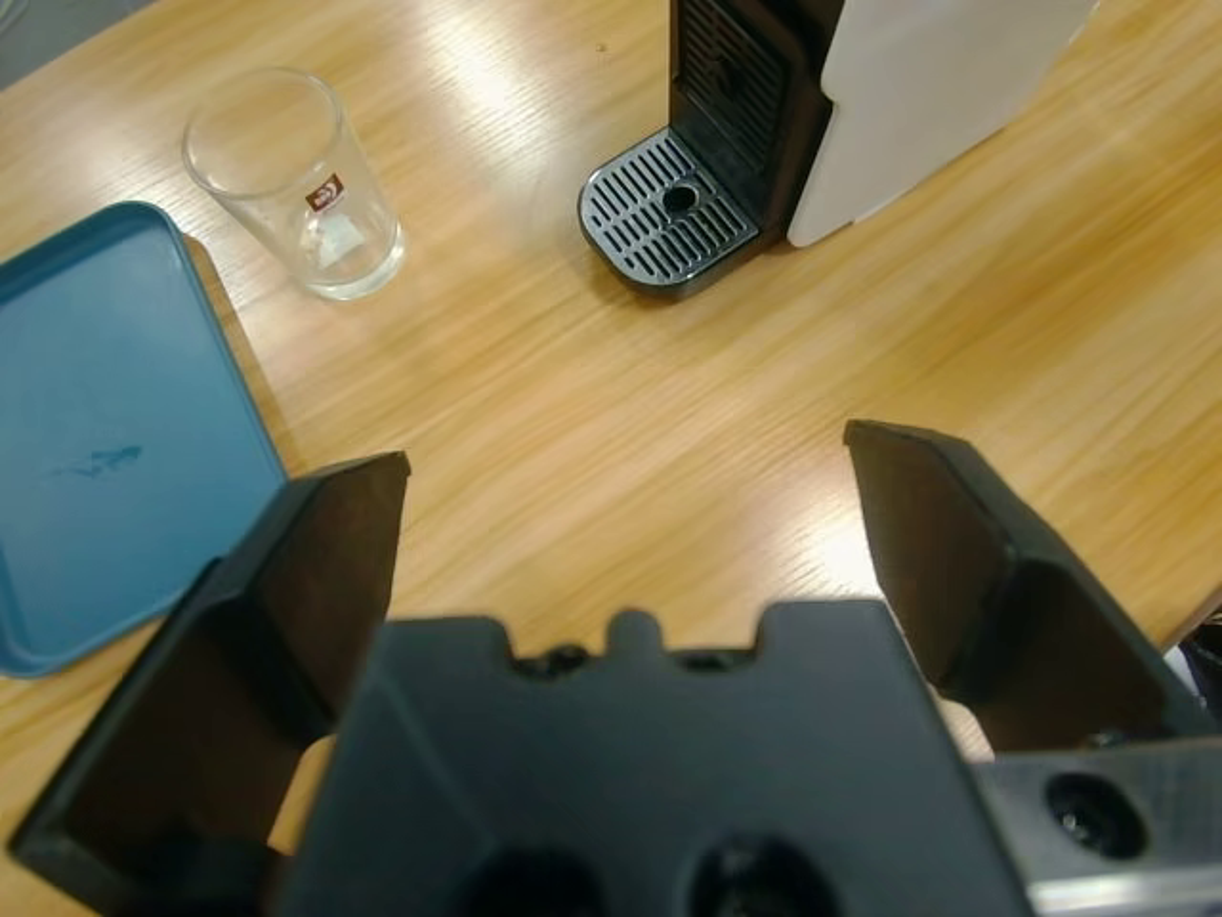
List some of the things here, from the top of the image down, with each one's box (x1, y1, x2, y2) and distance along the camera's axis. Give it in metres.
1. black coffee machine: [579, 0, 1096, 296]; 0.232 m
2. clear drinking glass: [183, 69, 407, 300]; 0.288 m
3. blue tray: [0, 203, 284, 676]; 0.302 m

